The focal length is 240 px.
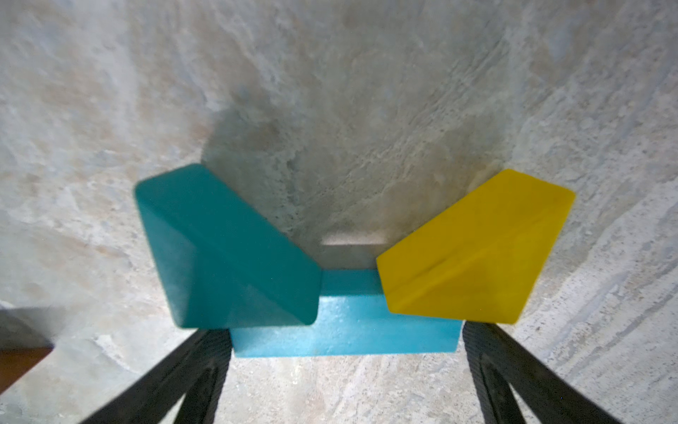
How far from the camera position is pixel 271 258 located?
7.7cm

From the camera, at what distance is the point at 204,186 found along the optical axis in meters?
0.075

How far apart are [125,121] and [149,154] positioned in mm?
11

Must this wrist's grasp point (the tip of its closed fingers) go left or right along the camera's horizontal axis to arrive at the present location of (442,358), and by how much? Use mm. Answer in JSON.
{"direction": "right", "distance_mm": 48}

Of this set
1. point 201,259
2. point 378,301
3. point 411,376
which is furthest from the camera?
point 411,376

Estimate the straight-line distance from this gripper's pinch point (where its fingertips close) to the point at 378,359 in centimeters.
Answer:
2.9

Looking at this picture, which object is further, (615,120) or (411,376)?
(411,376)

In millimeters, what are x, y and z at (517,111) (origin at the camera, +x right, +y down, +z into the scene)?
(60, -32, 83)

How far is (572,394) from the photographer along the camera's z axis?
0.060 meters

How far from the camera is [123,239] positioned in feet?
0.285

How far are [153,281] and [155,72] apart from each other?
70 millimetres

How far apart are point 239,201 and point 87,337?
89mm

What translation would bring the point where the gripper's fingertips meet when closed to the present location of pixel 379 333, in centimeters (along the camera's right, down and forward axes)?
(1.2, -0.7, -0.6)

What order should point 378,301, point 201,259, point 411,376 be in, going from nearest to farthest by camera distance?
point 201,259 → point 378,301 → point 411,376

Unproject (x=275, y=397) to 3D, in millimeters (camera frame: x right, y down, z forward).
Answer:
(-34, 86, 117)

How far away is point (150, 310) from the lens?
0.097m

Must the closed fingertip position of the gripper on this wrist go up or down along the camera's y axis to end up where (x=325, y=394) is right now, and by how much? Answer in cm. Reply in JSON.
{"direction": "down", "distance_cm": 3.5}

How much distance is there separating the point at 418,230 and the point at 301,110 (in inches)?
2.29

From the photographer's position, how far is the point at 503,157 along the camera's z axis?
8.8 cm

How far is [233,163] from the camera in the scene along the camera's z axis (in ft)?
0.268

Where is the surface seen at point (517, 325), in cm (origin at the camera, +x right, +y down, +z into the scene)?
(8.3, 5.2, 11.4)

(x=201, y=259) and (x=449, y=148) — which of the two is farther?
(x=449, y=148)

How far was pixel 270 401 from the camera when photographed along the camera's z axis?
0.117 metres

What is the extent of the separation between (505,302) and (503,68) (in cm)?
7.0

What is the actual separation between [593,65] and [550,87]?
0.050 feet

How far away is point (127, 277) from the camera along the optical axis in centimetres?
9.2

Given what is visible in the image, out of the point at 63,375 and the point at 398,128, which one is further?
the point at 63,375
